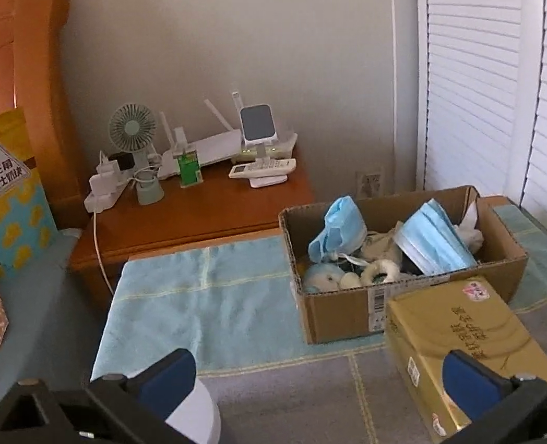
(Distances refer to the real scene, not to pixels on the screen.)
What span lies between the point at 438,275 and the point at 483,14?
1.784 ft

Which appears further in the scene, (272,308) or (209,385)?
(272,308)

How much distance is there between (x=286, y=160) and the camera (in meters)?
0.786

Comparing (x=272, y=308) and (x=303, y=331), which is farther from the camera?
(x=272, y=308)

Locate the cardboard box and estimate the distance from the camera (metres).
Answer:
(350, 312), 0.324 metres

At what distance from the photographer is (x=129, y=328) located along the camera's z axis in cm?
40.7

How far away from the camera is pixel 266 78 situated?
3.031ft

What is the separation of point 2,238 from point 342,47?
0.888m

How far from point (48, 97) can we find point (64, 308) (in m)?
0.444

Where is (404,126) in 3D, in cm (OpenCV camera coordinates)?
(34.6, -26.6, 99.1)

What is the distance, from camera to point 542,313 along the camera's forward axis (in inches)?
12.50

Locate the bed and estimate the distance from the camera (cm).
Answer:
(271,395), 31.0 cm

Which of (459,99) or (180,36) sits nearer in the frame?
(459,99)

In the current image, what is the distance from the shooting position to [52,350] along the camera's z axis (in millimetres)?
574

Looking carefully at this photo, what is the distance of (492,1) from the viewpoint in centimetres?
51.4

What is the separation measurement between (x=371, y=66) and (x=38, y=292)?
2.987 feet

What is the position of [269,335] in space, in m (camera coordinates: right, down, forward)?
(-0.006, 0.110, 0.369)

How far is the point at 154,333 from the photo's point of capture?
0.395m

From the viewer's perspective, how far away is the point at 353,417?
0.277 meters
